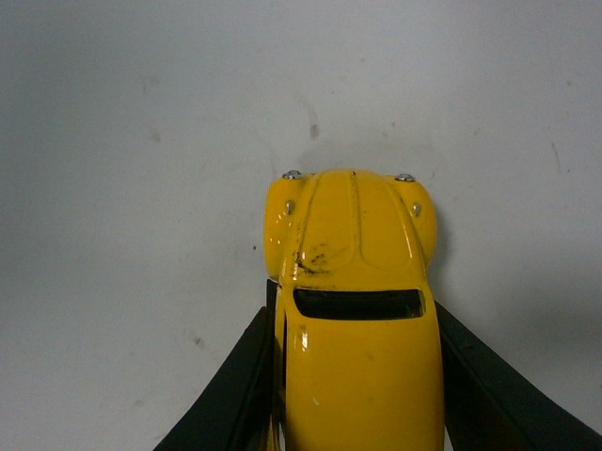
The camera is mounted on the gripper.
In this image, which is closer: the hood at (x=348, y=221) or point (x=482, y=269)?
the hood at (x=348, y=221)
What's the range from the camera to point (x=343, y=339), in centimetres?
7.9 centimetres
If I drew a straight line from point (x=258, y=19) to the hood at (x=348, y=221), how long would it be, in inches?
3.5 inches
